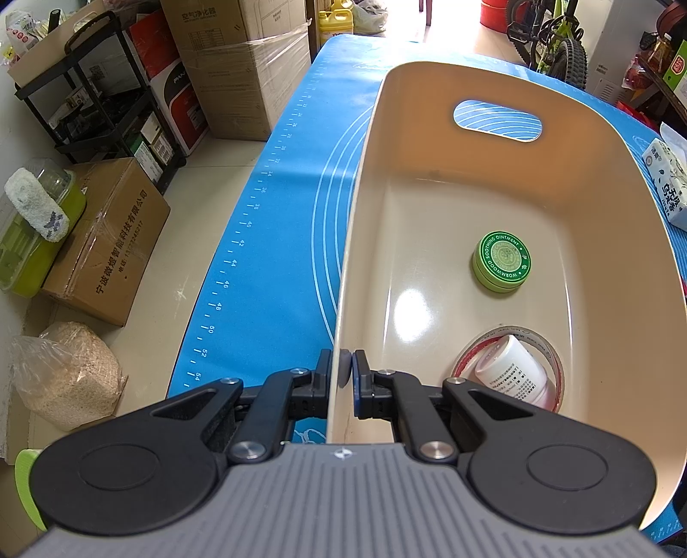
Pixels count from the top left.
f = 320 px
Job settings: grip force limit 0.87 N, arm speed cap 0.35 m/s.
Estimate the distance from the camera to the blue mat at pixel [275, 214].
Its depth is about 28.1 centimeters.

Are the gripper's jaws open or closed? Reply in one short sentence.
The gripper's jaws are nearly closed, with the bin's wall between the tips.

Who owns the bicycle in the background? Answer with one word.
Unknown

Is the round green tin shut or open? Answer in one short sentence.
The green tin is shut, with its lid on.

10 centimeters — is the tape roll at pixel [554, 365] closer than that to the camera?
no

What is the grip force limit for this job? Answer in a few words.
0.87 N

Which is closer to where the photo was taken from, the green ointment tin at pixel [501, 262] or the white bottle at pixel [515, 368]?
The white bottle, I think.

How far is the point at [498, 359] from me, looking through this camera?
18.0 centimeters.

